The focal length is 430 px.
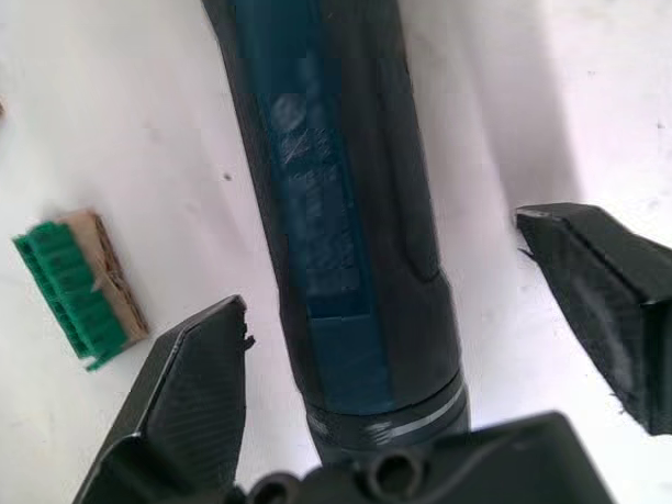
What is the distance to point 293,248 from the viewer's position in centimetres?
8.4

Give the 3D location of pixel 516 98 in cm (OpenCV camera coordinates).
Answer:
(4.2, -3.6, 9.8)

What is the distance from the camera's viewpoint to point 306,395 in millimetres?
98

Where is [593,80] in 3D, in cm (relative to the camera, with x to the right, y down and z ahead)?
(5.7, -3.8, 9.3)

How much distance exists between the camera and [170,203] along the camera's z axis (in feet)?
0.449

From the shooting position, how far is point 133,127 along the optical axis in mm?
131

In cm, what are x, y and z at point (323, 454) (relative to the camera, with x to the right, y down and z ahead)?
(-0.3, 4.7, 10.0)

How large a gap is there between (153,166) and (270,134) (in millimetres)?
70

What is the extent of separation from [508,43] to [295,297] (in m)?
0.073

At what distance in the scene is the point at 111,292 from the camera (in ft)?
0.503

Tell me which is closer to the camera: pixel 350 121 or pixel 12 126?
pixel 350 121

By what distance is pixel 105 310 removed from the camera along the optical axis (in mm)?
154

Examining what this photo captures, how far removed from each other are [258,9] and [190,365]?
0.066m

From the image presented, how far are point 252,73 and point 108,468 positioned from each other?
68mm

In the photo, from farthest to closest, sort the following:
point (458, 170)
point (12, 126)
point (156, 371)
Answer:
point (12, 126)
point (458, 170)
point (156, 371)

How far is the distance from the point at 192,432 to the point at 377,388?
0.121ft

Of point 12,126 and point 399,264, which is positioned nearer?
point 399,264

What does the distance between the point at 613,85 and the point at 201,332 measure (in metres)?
0.104

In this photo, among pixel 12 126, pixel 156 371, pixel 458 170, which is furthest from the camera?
pixel 12 126

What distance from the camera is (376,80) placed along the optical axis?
7.8 cm

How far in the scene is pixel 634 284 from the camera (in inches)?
2.41

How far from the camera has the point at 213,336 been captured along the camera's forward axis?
93 mm

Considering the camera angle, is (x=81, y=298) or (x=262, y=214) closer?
(x=262, y=214)
